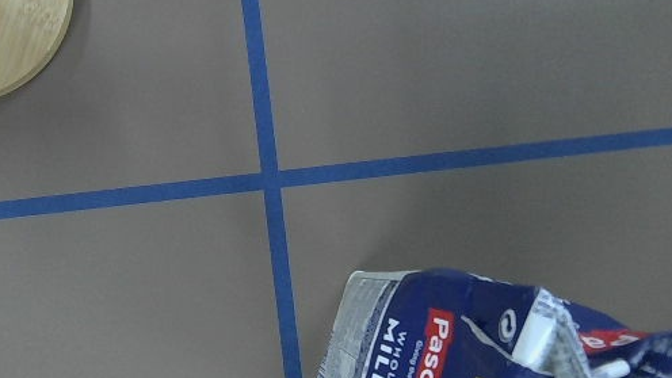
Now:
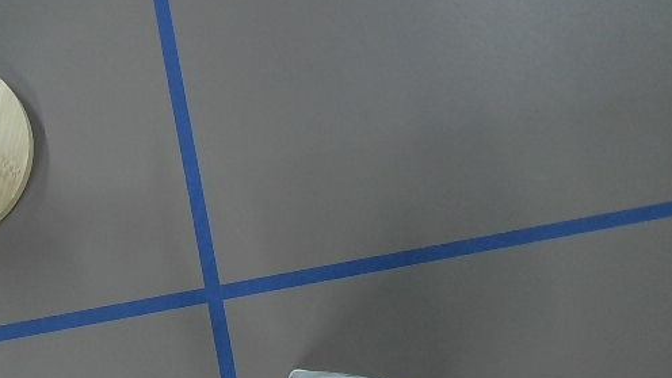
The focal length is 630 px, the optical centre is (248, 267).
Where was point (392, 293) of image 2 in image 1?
[471, 194]
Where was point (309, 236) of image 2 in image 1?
[384, 122]
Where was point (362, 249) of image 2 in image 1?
[442, 142]
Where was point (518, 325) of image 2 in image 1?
[608, 240]
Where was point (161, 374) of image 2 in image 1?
[207, 265]
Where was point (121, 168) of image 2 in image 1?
[173, 27]
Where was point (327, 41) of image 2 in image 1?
out of view
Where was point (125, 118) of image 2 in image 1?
out of view
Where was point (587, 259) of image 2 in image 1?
out of view
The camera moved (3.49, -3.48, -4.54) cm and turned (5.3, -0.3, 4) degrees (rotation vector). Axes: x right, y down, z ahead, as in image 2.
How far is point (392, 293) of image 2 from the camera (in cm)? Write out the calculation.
Match in image 1: (471, 194)
Lens distortion: small
With the camera's turn undone = (471, 194) rotated by (-5.3, 0.3, -4) degrees = (469, 237)
Parallax in x = 469 - 392 = 77 px
Pixels from centre = 469 - 248 = 221 px
Depth = (focal length · move right - pixels from centre · move ahead) / parallax = (630 · 3.49 - 221 · (-4.54)) / 77 = (2198.7 - (-1003.34)) / 77 = 3202.04 / 77 = 41.6 cm
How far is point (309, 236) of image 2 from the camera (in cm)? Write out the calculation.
Match in image 1: (384, 122)
Lens distortion: small
With the camera's turn undone = (384, 122) rotated by (-5.3, 0.3, -4) degrees = (377, 173)
Parallax in x = 377 - 309 = 68 px
Pixels from centre = 377 - 248 = 129 px
Depth = (focal length · move right - pixels from centre · move ahead) / parallax = (630 · 3.49 - 129 · (-4.54)) / 68 = (2198.7 - (-585.66)) / 68 = 2784.36 / 68 = 40.9 cm
